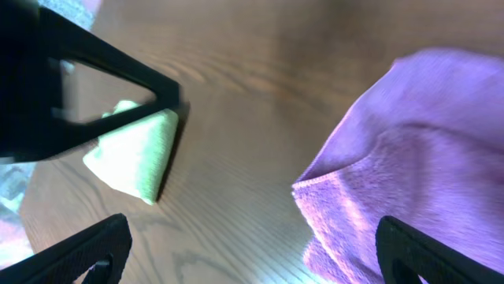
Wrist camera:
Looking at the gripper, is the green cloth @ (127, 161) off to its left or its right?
left

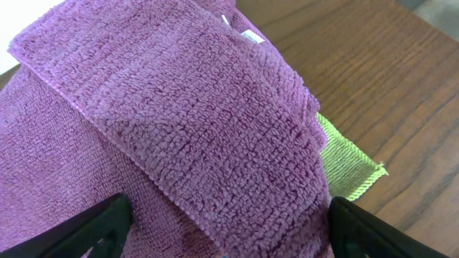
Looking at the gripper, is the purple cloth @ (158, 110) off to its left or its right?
left

